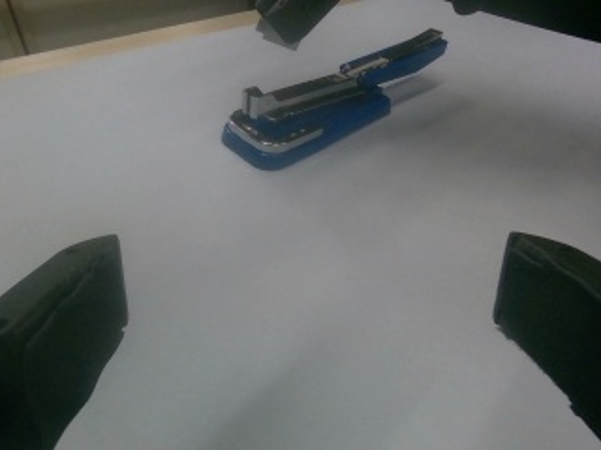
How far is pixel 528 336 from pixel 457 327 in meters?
0.111

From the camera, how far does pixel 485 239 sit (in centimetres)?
23.2

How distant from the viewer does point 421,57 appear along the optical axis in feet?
1.124

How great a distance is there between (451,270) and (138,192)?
0.178 metres

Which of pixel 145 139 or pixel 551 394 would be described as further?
pixel 145 139

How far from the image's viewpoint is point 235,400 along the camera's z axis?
0.152m

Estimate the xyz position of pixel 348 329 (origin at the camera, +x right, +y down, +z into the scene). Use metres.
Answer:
(0.021, 0.046, 0.181)

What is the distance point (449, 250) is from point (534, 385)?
0.075 meters

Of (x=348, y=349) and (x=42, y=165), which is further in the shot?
(x=42, y=165)

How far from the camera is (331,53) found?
0.408 m

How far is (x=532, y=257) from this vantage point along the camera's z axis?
3.17 inches

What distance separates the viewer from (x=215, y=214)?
0.739 ft

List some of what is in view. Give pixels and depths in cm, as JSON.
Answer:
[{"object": "stapler", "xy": [312, 119], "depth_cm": 27.7}, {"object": "metal rail", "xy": [297, 94], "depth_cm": 27.0}]

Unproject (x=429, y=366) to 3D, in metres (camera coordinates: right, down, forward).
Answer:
(0.053, 0.058, 0.172)

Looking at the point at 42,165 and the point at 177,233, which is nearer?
the point at 177,233

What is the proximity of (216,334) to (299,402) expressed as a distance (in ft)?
0.145

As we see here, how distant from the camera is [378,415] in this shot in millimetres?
155

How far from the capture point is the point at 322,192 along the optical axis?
249 millimetres
